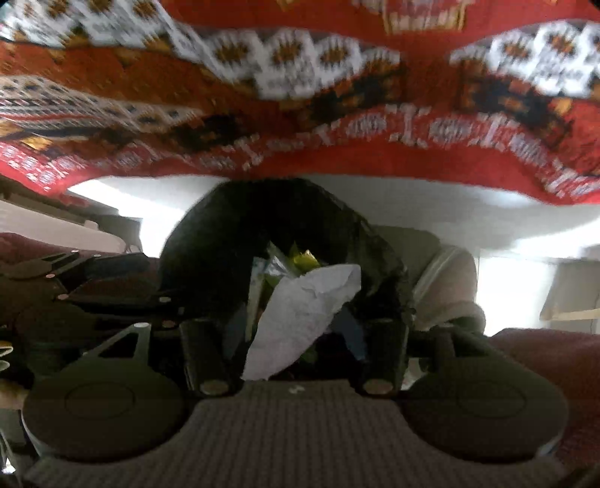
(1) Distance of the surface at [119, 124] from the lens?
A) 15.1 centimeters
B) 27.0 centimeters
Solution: A) 15.1 centimeters
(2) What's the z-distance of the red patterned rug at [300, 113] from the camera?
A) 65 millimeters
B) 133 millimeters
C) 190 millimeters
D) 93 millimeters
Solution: B) 133 millimeters
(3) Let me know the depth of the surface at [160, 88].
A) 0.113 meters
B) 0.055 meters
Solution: A) 0.113 meters
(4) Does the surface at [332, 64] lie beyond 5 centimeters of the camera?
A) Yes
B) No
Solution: A) Yes
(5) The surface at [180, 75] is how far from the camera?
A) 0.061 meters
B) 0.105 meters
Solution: B) 0.105 meters
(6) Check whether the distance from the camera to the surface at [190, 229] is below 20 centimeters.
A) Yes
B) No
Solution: B) No
